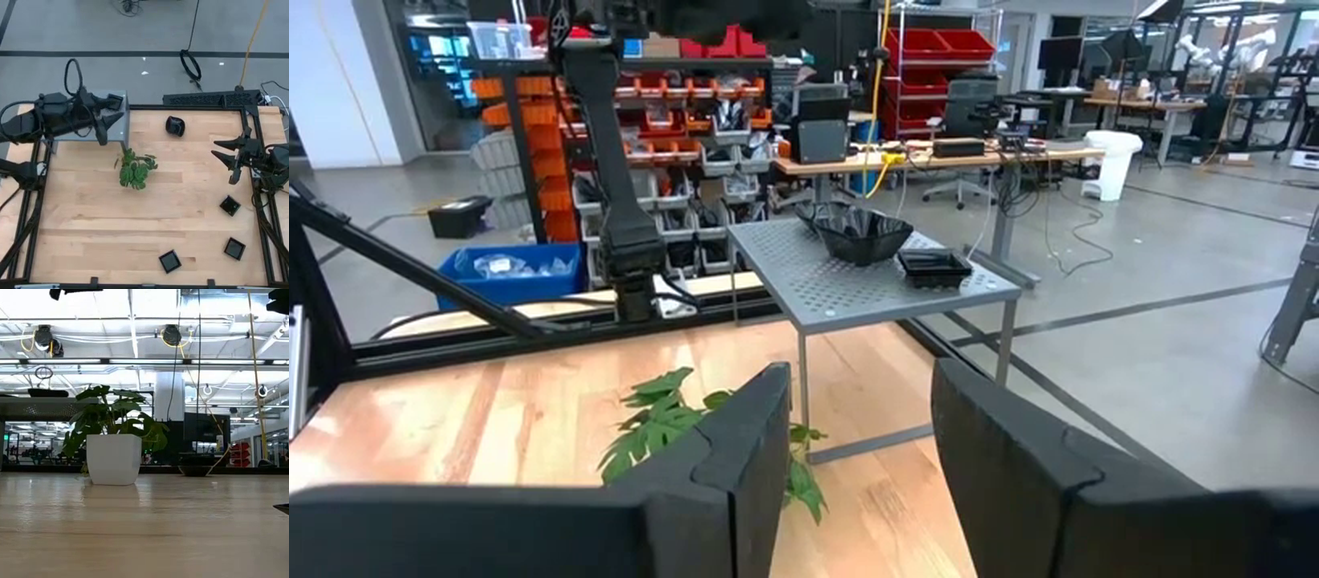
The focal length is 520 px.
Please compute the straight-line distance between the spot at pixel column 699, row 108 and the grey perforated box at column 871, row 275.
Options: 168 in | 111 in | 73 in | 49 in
73 in
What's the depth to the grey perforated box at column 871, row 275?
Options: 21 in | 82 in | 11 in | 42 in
21 in
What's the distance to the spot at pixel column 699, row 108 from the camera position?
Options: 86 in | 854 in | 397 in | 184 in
86 in
